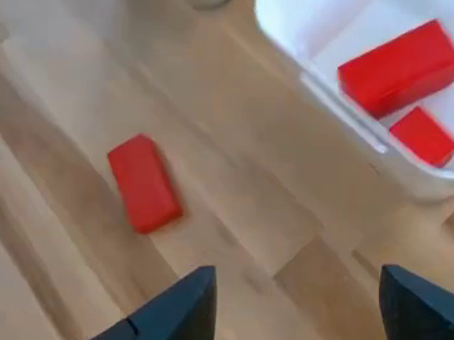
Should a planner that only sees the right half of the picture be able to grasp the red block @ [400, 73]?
Yes.
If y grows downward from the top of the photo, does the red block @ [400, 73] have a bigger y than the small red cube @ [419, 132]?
No.
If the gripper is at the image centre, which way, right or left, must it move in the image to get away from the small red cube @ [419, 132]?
Left.
